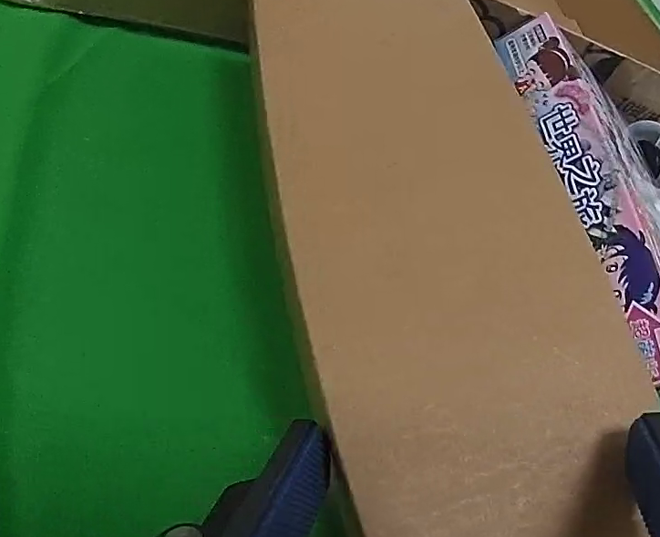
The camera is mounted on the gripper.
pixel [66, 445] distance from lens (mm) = 160
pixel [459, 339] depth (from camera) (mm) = 132
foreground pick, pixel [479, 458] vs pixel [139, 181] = pixel [479, 458]
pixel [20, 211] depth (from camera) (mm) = 191
